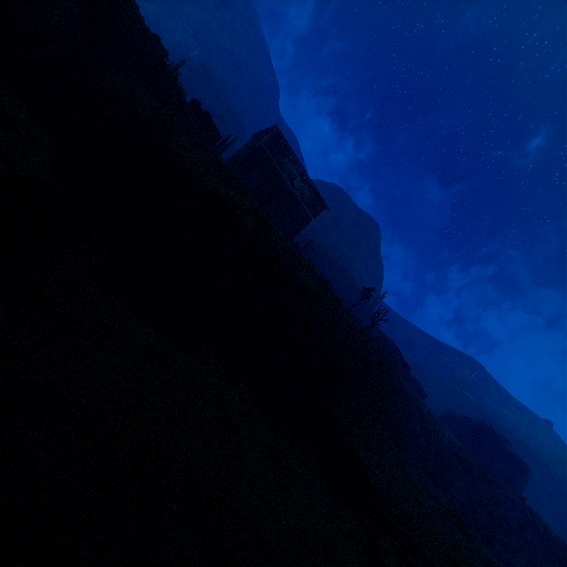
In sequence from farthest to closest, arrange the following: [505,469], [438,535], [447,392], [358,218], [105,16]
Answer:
[358,218]
[447,392]
[505,469]
[105,16]
[438,535]

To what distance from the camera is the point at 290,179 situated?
1177 inches

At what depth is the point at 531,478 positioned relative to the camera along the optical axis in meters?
46.9

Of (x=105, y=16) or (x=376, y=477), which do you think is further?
(x=105, y=16)

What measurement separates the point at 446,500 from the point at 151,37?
39.5 meters

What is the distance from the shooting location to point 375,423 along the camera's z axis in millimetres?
16750

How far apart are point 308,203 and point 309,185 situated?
6.13 feet

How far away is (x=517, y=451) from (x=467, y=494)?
38.3 m

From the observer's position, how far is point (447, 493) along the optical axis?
2408 centimetres

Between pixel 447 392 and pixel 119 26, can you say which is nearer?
pixel 119 26

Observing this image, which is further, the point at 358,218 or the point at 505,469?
the point at 358,218

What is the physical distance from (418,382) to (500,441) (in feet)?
35.3

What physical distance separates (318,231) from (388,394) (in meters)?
45.6

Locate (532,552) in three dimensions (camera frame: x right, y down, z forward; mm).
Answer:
(19476, 21073, 22219)

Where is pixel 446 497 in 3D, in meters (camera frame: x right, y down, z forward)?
(13.64, 17.85, 23.66)

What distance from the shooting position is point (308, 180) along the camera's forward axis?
3062 cm

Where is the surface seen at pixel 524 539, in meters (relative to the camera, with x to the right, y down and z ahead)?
(19.32, 20.45, 22.69)

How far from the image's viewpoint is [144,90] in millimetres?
15336

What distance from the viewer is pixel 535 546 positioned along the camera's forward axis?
22.7 metres

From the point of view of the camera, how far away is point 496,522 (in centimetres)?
2295

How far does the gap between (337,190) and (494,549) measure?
73.5 metres

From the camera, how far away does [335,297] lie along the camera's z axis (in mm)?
21719

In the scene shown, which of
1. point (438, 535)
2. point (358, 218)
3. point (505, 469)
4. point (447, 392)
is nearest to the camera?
point (438, 535)
